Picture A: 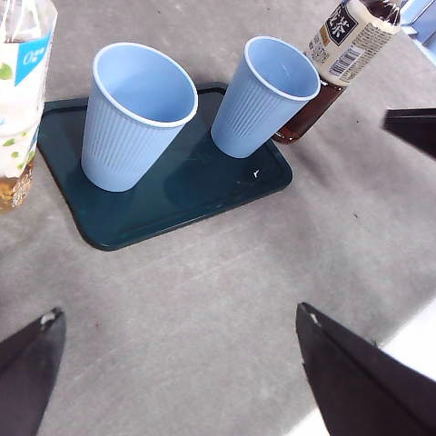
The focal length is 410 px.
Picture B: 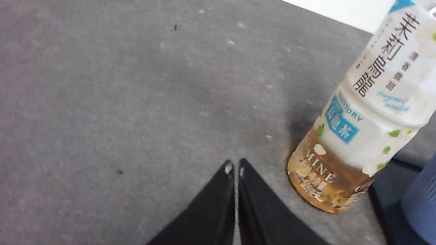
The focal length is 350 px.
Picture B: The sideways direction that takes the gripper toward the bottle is right.
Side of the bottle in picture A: right.
